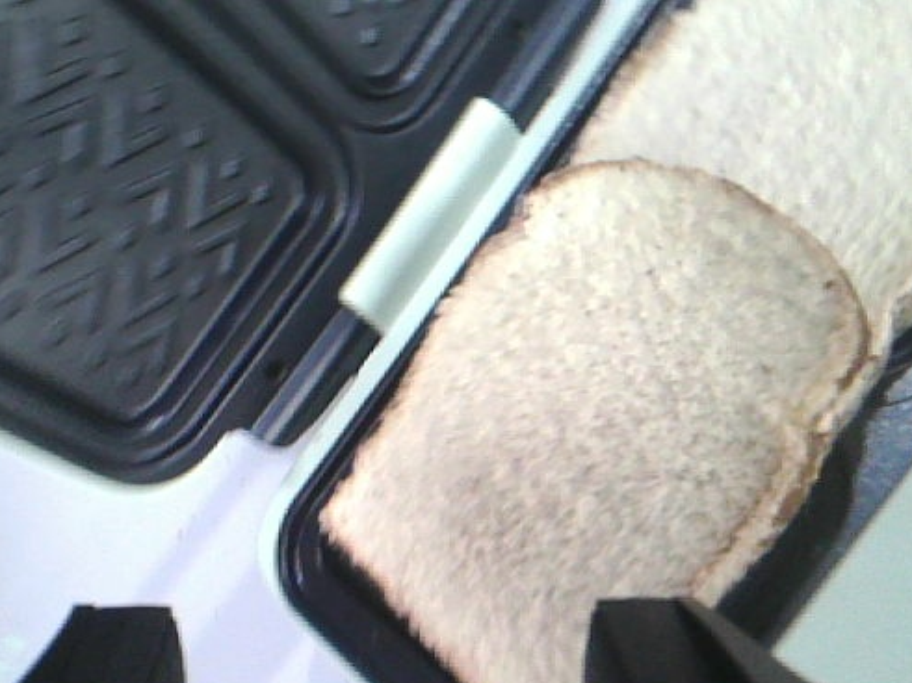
For the slice seen at (619, 407), the width is 14 cm.
